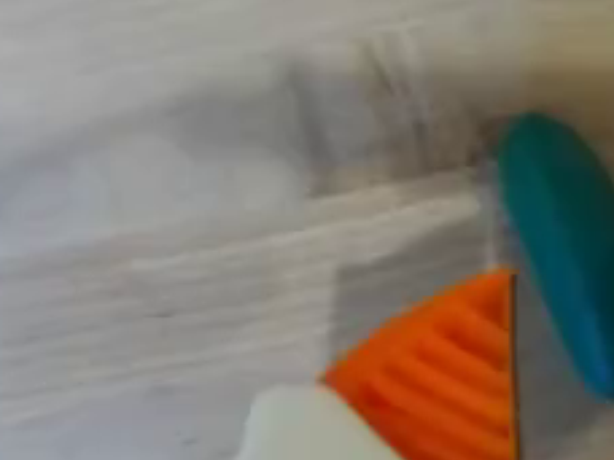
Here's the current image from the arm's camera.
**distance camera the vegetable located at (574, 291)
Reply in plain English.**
Looks like 0.278 m.

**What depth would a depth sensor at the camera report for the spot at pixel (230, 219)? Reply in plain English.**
Looks like 0.317 m.

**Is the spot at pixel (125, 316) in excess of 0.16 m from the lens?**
Yes

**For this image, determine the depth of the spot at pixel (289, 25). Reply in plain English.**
Looks like 0.315 m.

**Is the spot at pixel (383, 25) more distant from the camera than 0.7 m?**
No

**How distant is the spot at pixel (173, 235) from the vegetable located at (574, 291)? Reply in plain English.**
That's roughly 0.125 m.

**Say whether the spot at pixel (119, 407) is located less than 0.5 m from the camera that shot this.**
Yes

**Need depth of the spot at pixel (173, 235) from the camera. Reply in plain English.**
0.319 m from the camera.

